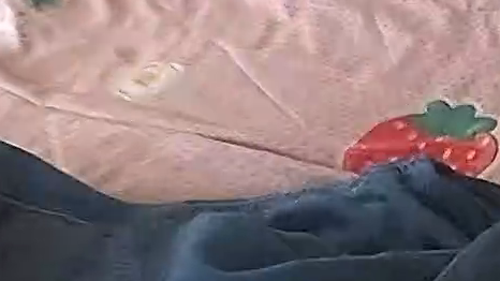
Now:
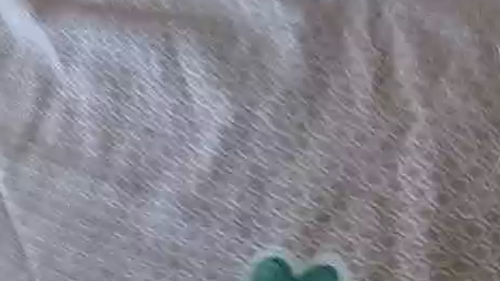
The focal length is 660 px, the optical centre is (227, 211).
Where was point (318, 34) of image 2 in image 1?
[457, 21]
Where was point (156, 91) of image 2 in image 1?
[359, 31]
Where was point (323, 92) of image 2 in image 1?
[461, 42]
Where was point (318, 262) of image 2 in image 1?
[464, 103]
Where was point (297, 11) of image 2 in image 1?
[445, 10]
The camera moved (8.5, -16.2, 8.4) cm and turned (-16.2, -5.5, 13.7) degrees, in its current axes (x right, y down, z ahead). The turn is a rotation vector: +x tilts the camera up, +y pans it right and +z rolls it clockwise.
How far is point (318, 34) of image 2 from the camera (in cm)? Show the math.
Match in image 1: (457, 21)
Lens distortion: too large to triangulate
Depth: about 18.2 cm
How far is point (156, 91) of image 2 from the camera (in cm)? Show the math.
Match in image 1: (359, 31)
Lens distortion: too large to triangulate
Depth: about 19.9 cm
